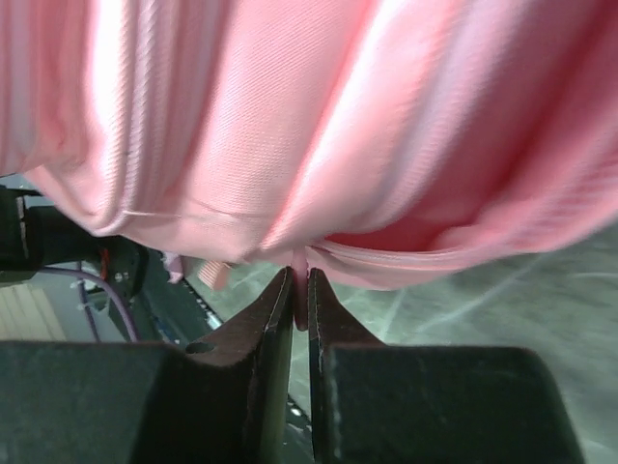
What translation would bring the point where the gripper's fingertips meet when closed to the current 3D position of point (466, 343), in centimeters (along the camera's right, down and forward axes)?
(8.0, 3.8, 3.8)

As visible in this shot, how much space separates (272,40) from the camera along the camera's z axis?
0.325 ft

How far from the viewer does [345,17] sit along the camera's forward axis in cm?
9.1

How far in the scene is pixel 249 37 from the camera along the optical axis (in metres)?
0.101

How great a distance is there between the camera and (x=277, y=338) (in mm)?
80

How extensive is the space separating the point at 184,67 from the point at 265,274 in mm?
183

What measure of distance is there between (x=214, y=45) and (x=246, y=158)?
0.032 metres

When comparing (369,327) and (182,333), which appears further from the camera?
(182,333)

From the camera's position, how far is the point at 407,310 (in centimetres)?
20.6

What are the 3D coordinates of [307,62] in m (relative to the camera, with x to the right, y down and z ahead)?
(-0.002, -0.044, 0.099)

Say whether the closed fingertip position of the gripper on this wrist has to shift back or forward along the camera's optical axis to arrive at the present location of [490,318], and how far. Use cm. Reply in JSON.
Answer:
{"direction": "forward", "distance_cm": 3.0}

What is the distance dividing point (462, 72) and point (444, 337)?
0.146 m

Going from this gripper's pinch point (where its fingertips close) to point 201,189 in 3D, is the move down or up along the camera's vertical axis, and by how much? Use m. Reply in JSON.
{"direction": "up", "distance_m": 0.032}

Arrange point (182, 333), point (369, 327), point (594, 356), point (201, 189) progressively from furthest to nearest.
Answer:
point (182, 333), point (369, 327), point (594, 356), point (201, 189)

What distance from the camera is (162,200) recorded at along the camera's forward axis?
0.444ft

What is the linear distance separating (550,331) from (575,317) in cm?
1.1

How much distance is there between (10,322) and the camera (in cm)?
52.5

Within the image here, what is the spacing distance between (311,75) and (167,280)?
303 mm

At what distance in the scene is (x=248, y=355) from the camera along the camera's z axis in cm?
6.6

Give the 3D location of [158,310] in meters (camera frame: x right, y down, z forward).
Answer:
(-0.154, 0.078, 0.367)

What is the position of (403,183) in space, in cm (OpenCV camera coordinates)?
(2.4, -1.3, 10.5)

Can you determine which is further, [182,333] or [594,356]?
[182,333]

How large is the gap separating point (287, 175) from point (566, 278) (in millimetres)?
127

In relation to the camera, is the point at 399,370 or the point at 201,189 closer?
the point at 399,370

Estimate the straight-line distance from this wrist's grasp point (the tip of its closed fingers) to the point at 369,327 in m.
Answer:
0.089

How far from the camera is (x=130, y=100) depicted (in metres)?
0.110

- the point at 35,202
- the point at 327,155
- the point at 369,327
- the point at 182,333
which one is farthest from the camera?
the point at 35,202
